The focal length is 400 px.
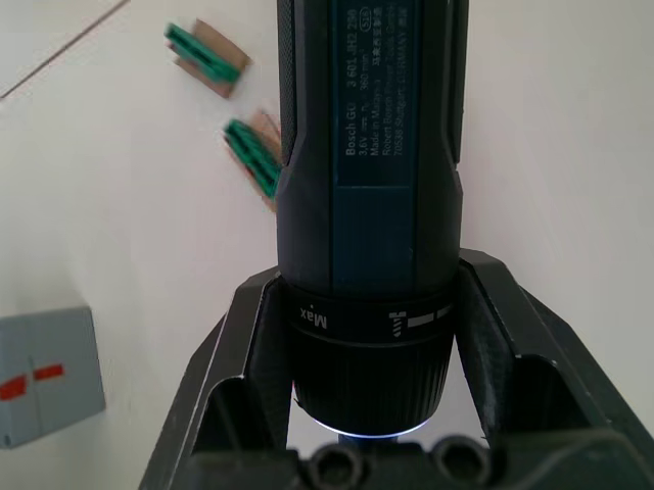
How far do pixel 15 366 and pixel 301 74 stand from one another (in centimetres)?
24.7

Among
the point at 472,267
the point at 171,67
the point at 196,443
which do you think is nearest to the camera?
the point at 196,443

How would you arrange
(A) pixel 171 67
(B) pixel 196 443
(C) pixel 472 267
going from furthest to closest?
(A) pixel 171 67, (C) pixel 472 267, (B) pixel 196 443

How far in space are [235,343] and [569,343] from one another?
0.177ft

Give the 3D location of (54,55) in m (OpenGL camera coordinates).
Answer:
(-0.182, 0.126, -0.263)

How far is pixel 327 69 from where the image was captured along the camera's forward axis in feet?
0.210

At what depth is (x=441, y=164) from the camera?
0.068 m

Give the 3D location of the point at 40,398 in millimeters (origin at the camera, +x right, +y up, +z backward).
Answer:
(-166, -90, -229)

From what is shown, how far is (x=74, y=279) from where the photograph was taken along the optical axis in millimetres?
264

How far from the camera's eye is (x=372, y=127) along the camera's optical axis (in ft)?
0.212

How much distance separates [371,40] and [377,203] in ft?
0.085

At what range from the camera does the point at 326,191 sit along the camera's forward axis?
0.225 feet

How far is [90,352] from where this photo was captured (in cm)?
25.6

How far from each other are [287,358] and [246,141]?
0.115 m

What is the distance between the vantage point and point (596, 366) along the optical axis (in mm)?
61

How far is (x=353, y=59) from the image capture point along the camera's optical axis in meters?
0.063

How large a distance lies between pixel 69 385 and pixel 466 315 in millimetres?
261

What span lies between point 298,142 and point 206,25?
0.547ft

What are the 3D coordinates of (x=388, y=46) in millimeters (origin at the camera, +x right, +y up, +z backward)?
(10, 31, -62)

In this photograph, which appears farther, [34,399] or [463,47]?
[34,399]

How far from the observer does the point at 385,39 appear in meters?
0.062

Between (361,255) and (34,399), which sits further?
(34,399)

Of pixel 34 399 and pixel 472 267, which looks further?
pixel 34 399
